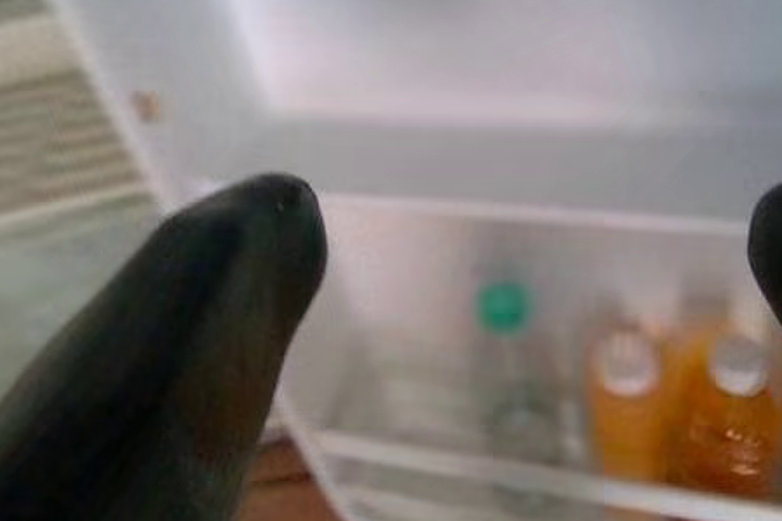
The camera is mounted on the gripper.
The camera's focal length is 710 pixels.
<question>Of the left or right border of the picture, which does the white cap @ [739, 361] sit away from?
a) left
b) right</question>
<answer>a)</answer>
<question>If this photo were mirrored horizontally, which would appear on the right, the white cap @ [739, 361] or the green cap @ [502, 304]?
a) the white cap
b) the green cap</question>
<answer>b)</answer>
